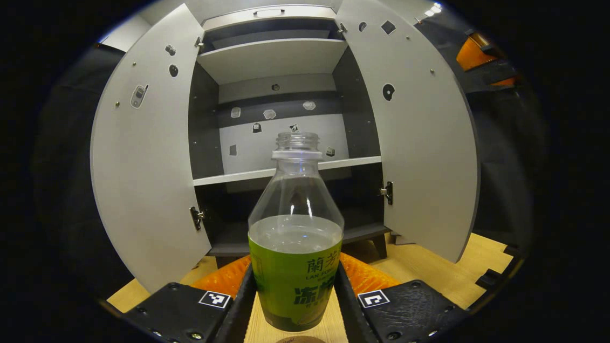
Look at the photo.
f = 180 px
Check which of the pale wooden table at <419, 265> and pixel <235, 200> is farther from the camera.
pixel <235, 200>
